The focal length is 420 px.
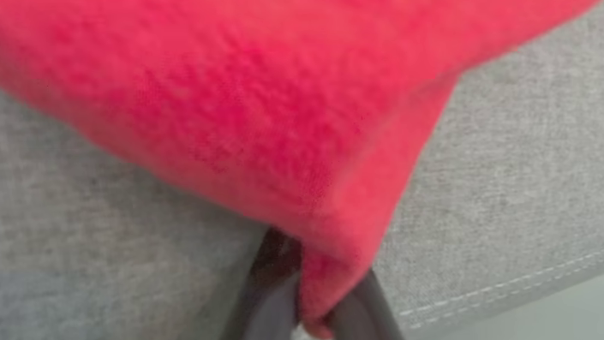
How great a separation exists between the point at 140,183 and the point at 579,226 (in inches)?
5.83

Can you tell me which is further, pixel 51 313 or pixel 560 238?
pixel 560 238

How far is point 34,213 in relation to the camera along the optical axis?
2.66 inches

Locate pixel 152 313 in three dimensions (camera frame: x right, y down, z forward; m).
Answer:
(-0.029, 0.028, 0.079)

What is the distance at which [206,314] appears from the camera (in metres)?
0.085

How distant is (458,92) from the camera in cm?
10.9

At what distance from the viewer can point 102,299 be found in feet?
0.244

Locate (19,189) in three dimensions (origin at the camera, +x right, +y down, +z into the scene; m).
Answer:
(-0.046, 0.003, 0.066)

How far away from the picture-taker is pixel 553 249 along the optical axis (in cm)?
14.3

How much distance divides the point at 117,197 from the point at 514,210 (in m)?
0.111

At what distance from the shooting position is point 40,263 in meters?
0.069

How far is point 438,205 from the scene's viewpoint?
0.111 metres

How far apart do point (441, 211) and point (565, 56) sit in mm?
65

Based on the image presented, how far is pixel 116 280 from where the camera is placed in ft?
0.246

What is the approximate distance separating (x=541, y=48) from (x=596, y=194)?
0.204 ft

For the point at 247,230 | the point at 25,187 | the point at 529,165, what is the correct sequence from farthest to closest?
the point at 529,165 → the point at 247,230 → the point at 25,187

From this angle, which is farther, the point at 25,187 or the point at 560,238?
the point at 560,238

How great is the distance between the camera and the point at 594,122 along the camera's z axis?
0.460ft

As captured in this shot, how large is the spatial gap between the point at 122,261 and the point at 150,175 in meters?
0.017

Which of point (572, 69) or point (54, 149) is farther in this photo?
point (572, 69)

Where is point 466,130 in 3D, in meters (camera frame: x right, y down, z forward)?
(0.044, -0.011, 0.112)

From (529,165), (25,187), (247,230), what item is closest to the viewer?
(25,187)

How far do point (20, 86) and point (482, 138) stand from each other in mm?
106
